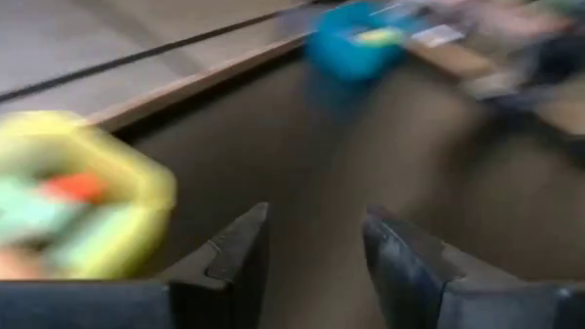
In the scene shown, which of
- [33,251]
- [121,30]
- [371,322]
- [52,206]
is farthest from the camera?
[121,30]

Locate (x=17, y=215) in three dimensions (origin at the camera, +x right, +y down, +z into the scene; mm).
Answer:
(-188, 35, 212)

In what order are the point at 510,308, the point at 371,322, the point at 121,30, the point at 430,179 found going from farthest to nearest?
the point at 121,30
the point at 430,179
the point at 371,322
the point at 510,308

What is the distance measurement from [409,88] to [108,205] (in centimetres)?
45.0

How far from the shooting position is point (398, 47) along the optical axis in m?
0.565

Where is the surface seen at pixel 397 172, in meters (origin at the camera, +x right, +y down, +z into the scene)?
(0.122, 0.009, 0.370)

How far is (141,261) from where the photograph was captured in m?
0.243

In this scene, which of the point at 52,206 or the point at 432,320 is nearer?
the point at 432,320

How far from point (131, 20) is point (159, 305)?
250.4cm

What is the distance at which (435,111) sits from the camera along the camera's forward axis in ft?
1.567

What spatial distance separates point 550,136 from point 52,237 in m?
0.646

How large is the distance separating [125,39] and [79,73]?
42.0 centimetres

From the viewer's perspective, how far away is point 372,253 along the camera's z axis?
9.5cm

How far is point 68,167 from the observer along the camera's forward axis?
0.254m

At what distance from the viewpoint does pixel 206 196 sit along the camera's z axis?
29.5cm

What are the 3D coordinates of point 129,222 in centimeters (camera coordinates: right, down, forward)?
(-11.1, 3.9, 21.2)

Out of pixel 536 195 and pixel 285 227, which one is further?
pixel 536 195

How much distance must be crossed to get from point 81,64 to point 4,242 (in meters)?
1.861

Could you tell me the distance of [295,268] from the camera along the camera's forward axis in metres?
0.265

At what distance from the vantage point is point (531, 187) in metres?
0.402

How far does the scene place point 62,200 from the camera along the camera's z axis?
8.96 inches

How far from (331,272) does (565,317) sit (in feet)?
0.797

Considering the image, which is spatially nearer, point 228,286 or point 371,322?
point 228,286
